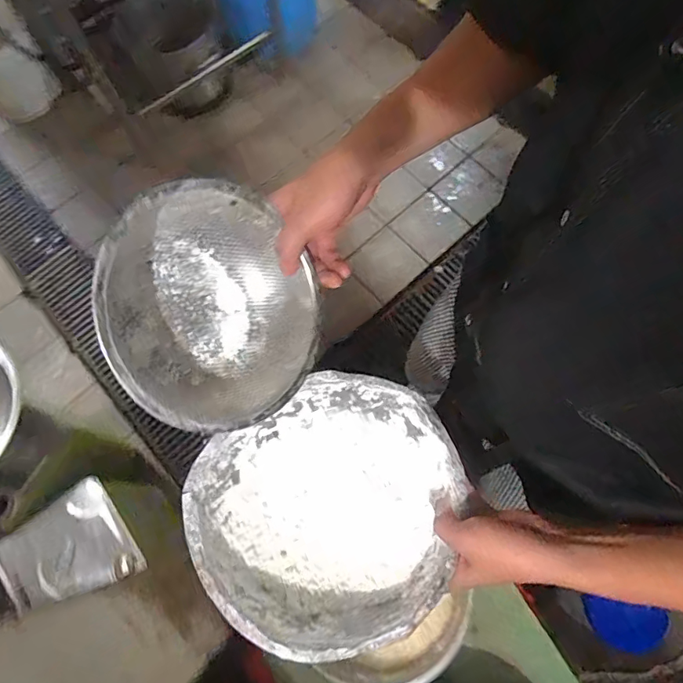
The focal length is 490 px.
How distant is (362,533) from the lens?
523 millimetres

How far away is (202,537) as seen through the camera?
0.461m

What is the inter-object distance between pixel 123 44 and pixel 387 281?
120.3cm

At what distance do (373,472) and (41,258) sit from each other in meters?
1.779

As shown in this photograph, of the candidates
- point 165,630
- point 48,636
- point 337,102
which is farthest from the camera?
point 337,102

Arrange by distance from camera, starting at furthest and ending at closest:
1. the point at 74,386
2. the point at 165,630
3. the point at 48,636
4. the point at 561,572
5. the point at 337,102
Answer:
the point at 337,102 > the point at 74,386 > the point at 165,630 > the point at 48,636 > the point at 561,572

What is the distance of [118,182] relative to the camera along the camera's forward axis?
1.846m

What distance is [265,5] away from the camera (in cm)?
179.6

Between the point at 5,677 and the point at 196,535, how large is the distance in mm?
164

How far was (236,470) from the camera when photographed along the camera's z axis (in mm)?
533

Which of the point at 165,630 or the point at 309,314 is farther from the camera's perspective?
the point at 165,630

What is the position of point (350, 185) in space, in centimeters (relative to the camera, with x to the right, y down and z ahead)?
(0.7, -13.0, 40.3)

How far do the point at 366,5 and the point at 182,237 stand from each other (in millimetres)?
2199

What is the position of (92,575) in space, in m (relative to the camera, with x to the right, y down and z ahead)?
(-0.482, 0.453, 0.955)

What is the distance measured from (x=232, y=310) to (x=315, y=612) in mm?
311

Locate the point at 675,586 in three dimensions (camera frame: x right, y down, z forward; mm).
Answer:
(246, 180, 357)

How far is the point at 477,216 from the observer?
1.715 m

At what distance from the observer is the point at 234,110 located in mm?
1790

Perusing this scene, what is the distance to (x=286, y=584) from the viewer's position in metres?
0.504

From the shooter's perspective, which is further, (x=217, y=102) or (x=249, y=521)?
(x=217, y=102)

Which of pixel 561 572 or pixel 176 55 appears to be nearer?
pixel 561 572

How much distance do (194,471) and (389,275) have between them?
135.5 centimetres

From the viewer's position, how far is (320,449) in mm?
555
